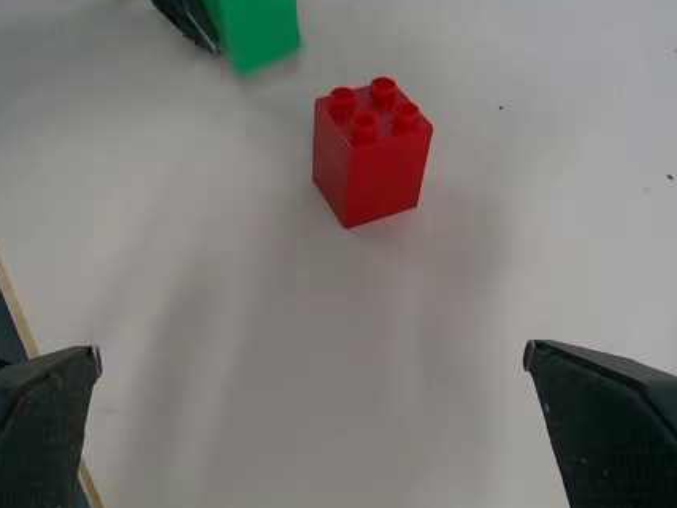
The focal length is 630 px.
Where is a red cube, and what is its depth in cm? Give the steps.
Position in the image: (374, 150)
Opposite edges: (372, 80), (372, 221)
Size in the image = 221 - 80 = 141 px
Actual size ~ 4.8 cm
Distance = focal length * actual size / size in the image = 630 * 4.8 / 141 = 21.4 cm
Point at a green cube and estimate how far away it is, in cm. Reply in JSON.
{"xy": [251, 5], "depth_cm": 26.1}
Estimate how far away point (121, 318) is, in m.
0.208
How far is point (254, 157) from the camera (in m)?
0.254
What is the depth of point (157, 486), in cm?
17.3
